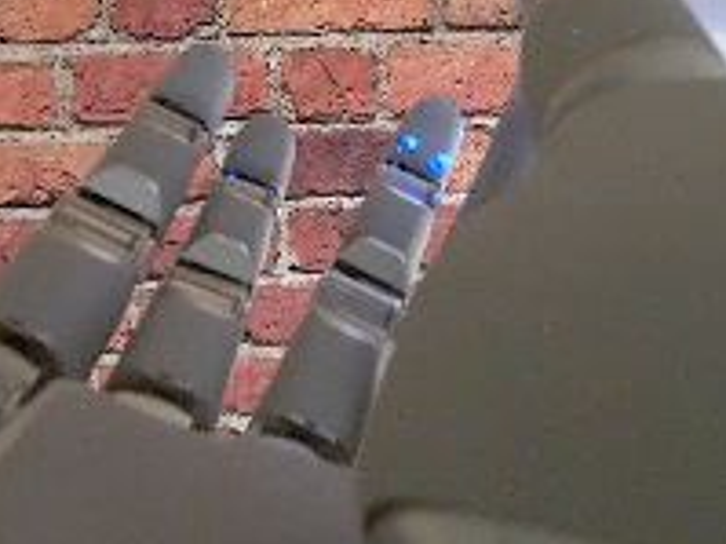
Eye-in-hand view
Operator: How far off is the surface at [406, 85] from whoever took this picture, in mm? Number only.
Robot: 743
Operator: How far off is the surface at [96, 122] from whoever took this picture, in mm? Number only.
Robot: 738
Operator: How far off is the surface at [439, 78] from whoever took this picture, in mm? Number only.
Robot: 742
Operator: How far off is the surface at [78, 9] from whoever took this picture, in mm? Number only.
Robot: 713
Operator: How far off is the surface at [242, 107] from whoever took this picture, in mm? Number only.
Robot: 741
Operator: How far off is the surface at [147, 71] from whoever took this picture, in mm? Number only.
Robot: 729
